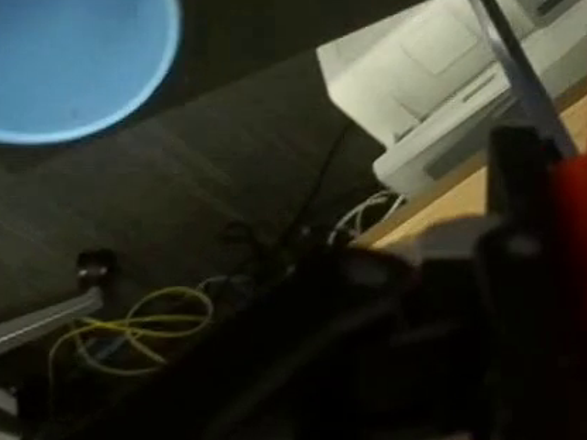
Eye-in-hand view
Query: How far into the scene is the cup at <11, 9>, counting from the camera?
Options: 0.7 metres | 0.4 metres
Result: 0.4 metres
Query: Camera distance of the surface at <44, 27>?
Options: 0.2 metres | 0.7 metres | 0.4 metres | 1.4 metres
Result: 0.4 metres
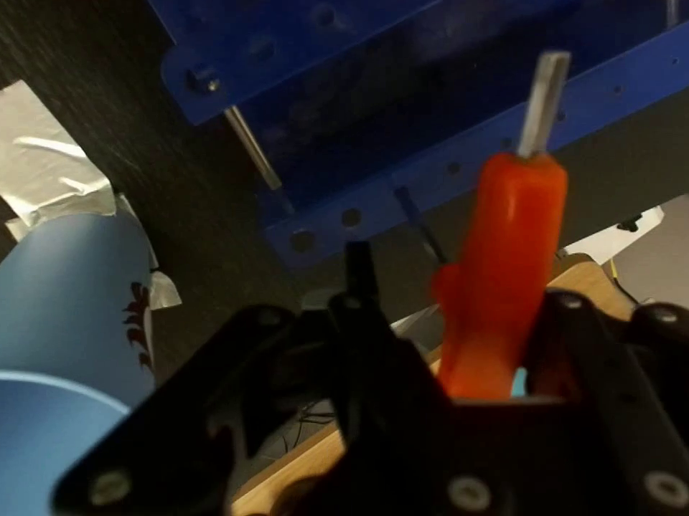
Query: How far into the scene is the surface at <607, 218>, counting from the camera?
Options: 0.3 metres | 0.2 metres
Result: 0.3 metres
Query: Camera distance of the surface at <639, 192>?
Options: 0.2 metres | 0.6 metres | 0.1 metres | 0.3 metres
Result: 0.3 metres
